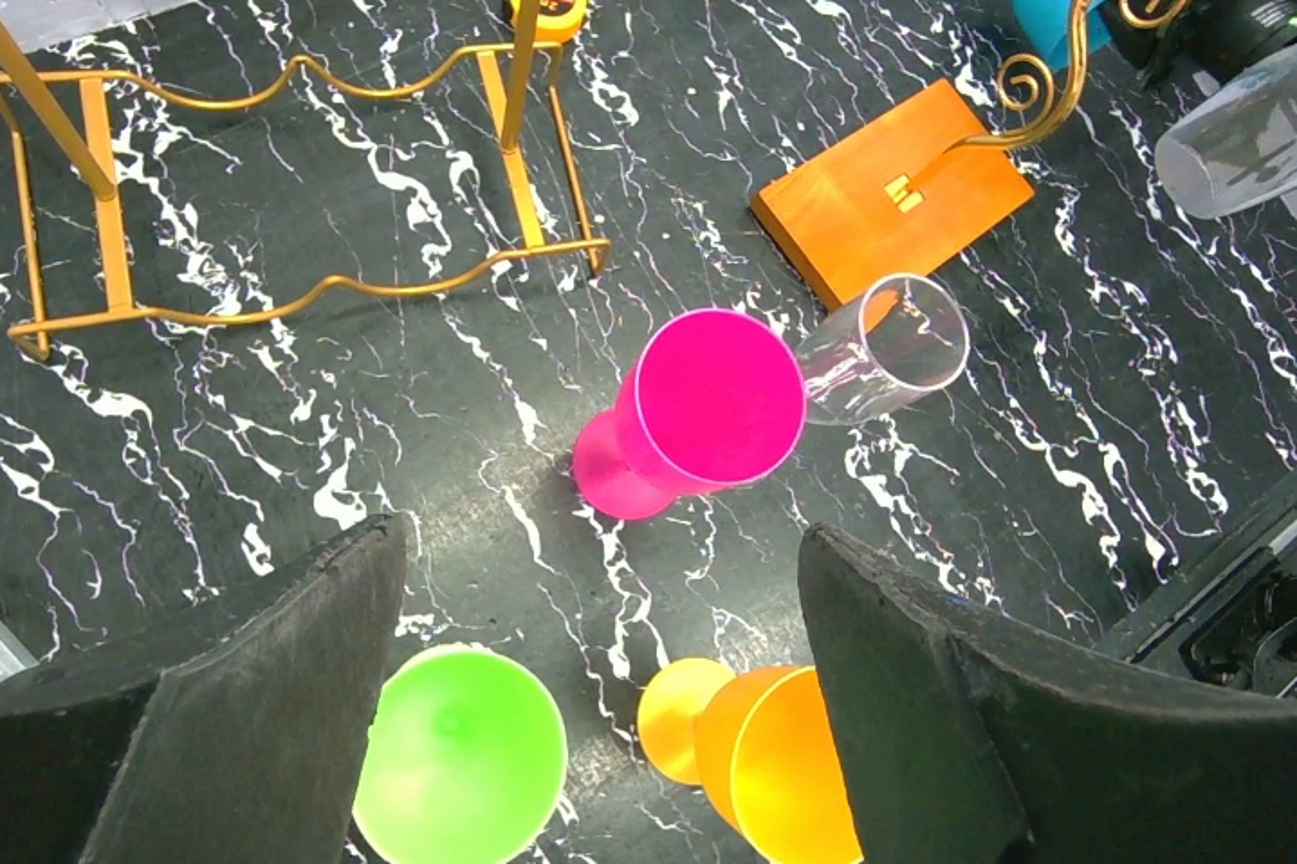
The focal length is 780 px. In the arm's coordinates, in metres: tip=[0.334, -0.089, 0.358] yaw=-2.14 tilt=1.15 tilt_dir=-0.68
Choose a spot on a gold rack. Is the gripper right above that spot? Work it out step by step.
Gold rack: pixel (20, 71)
Spot straight below the gripper: (468, 610)
Gap right in the picture ≈ -0.216 m
Gap up in the picture ≈ 0.222 m
Picture right, in the arm's axes = (cos(yaw), sin(yaw)) = (cos(-2.14), sin(-2.14)) = (-0.539, -0.842)
Picture up, in the arm's axes = (-sin(yaw), cos(yaw)) = (0.842, -0.539)
Move = gap right * picture right + gap up * picture up = -0.216 * (-0.539, -0.842) + 0.222 * (0.842, -0.539) = (0.303, 0.062) m
New position = tip + move = (0.334, -0.089) + (0.303, 0.062) = (0.637, -0.027) m
Length of the move = sqrt(0.303^2 + 0.062^2) = 0.309 m
Lined up (within 0.02 m)? 0.309 >= 0.02, so no
